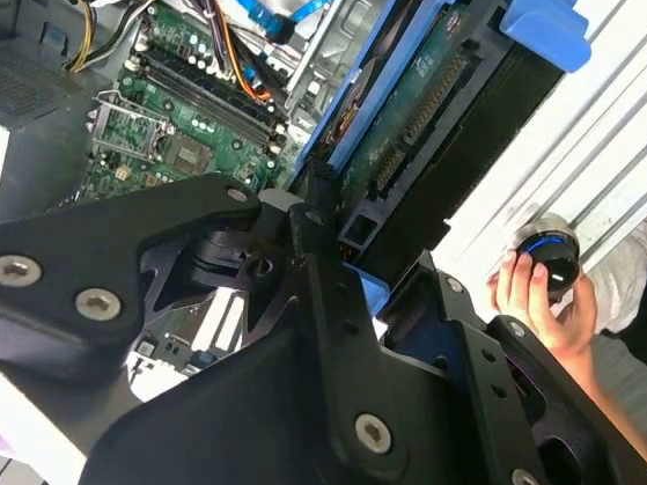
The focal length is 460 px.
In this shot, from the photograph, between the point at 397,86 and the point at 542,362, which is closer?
the point at 542,362

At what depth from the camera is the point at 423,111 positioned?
0.108 metres

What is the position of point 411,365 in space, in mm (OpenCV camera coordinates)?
(17, 24, 90)

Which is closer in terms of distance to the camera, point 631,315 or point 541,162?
point 541,162

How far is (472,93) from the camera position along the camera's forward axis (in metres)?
0.102

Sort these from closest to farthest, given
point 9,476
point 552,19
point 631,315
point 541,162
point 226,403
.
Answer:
point 226,403, point 552,19, point 541,162, point 631,315, point 9,476

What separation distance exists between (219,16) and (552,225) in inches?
15.07

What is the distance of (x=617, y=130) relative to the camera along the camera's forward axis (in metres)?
0.435

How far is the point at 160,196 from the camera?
3.73 inches

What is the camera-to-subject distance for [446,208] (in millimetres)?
117

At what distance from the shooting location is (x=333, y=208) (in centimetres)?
12.7

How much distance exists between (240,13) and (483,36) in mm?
318

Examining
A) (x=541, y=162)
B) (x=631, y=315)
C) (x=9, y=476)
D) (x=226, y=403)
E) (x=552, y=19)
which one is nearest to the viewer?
(x=226, y=403)

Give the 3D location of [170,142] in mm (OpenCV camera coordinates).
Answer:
(-154, -101, 463)

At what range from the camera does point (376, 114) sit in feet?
0.449

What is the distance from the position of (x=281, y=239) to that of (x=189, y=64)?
0.360 metres

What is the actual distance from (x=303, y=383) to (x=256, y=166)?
41.3cm

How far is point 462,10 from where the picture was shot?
10.8cm

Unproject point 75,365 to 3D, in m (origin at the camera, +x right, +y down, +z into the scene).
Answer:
(-0.034, 0.017, 0.063)

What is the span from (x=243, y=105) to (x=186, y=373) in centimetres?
25.2

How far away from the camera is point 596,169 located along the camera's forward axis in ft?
1.497

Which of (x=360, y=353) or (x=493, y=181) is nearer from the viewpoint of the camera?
(x=360, y=353)

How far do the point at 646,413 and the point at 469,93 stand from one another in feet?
7.665
